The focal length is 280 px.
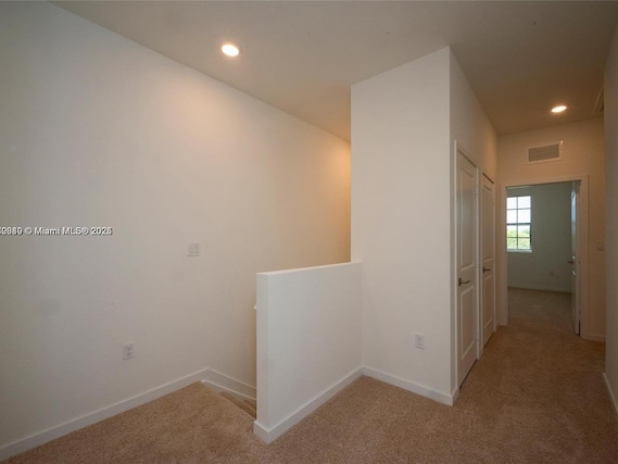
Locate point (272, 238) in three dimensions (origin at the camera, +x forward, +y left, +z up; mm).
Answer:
(3152, 405, -73)

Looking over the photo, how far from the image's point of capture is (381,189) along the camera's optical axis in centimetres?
245

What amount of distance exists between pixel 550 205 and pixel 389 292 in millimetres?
6314

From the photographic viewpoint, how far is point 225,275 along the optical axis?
2.69 metres

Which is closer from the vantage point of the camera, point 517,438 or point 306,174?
point 517,438

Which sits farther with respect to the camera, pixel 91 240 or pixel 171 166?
pixel 171 166

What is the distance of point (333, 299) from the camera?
2.28 metres

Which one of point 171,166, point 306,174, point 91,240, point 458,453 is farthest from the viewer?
point 306,174

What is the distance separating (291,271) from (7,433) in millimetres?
1833

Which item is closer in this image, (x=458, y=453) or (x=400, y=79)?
(x=458, y=453)

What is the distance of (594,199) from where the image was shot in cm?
329

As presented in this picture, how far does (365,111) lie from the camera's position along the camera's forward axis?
2596 mm

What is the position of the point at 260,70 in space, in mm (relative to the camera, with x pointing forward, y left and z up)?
(2500, 427, 1441)

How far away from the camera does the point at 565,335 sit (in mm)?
3387

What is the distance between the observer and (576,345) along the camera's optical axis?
3.07 metres

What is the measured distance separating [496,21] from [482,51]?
324mm

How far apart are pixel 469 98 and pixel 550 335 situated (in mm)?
3109

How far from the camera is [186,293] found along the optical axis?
7.87ft

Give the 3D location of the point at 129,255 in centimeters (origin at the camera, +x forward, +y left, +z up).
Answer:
(211, 131, -18)

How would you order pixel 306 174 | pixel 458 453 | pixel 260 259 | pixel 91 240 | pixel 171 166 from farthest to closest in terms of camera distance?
pixel 306 174
pixel 260 259
pixel 171 166
pixel 91 240
pixel 458 453

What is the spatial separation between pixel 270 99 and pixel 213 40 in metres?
0.95

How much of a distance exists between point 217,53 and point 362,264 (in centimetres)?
216

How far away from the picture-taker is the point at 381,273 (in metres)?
2.45
